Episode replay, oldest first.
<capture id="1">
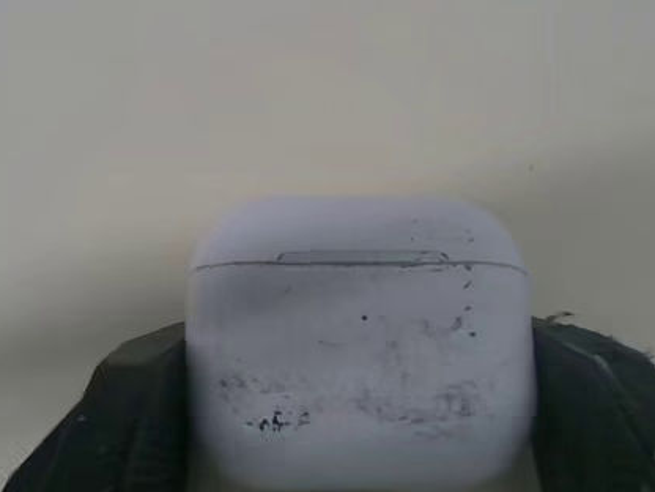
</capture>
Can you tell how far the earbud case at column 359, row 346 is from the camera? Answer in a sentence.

The earbud case at column 359, row 346 has a depth from the camera of 79 millimeters.

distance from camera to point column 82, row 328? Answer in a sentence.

The z-distance from the camera to point column 82, row 328 is 103 millimeters.

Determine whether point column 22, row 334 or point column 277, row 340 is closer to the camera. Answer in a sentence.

Of point column 22, row 334 and point column 277, row 340, the lower depth value goes to point column 277, row 340.

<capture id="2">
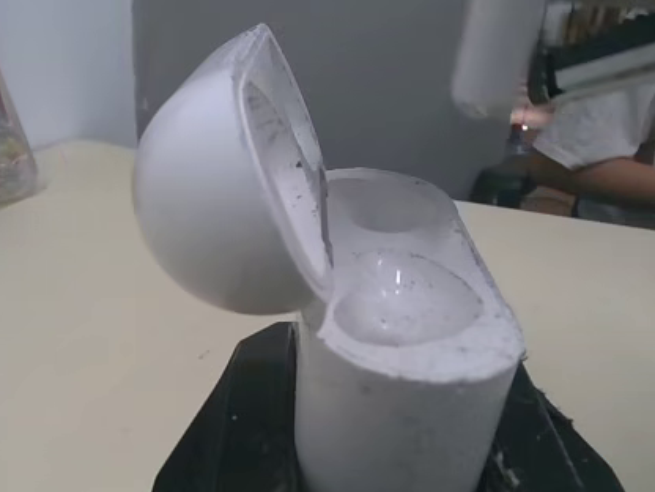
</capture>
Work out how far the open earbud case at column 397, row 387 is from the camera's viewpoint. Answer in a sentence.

Measured from the camera, the open earbud case at column 397, row 387 is 55 millimeters away.

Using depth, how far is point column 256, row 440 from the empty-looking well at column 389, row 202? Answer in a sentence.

The 3D distance between point column 256, row 440 and the empty-looking well at column 389, row 202 comes to 34 millimeters.

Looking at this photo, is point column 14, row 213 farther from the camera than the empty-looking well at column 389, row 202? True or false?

true

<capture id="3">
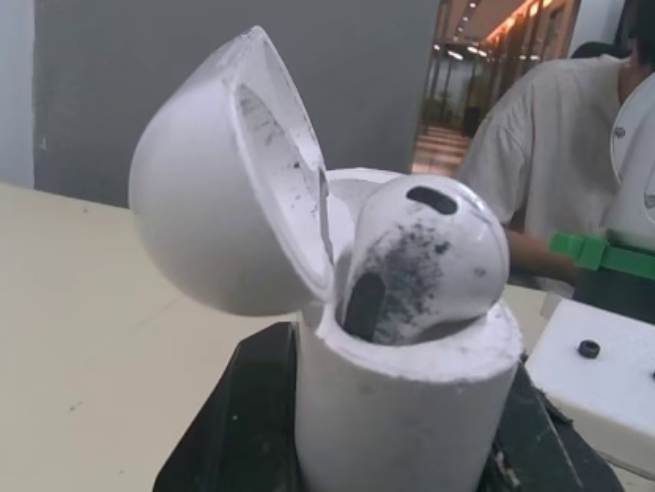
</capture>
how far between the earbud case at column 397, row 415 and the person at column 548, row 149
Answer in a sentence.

As the crow flies, the earbud case at column 397, row 415 to the person at column 548, row 149 is 956 millimeters.

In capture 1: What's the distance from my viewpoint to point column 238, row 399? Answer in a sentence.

As far as I can tell, point column 238, row 399 is 77 millimeters from the camera.

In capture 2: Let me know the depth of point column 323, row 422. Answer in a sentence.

In camera coordinates, point column 323, row 422 has a depth of 60 millimeters.

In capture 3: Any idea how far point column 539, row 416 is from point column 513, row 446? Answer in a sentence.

As the crow flies, point column 539, row 416 to point column 513, row 446 is 6 millimeters.

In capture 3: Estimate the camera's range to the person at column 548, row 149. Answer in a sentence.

The person at column 548, row 149 sits 943 millimeters from the camera.

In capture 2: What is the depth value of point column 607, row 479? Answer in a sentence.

The camera is separated from point column 607, row 479 by 61 millimeters.

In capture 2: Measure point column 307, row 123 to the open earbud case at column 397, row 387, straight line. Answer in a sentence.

Point column 307, row 123 and the open earbud case at column 397, row 387 are 43 millimeters apart.

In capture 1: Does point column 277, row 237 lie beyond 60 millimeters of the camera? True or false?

true

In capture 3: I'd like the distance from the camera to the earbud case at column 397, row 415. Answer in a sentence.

From where the picture was taken, the earbud case at column 397, row 415 is about 57 millimeters away.

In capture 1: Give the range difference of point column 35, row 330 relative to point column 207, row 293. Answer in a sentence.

Depth-wise, point column 35, row 330 exceeds point column 207, row 293 by 20 millimeters.

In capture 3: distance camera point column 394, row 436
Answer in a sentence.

The depth of point column 394, row 436 is 58 millimeters.

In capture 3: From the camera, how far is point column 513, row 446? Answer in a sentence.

In camera coordinates, point column 513, row 446 has a depth of 63 millimeters.

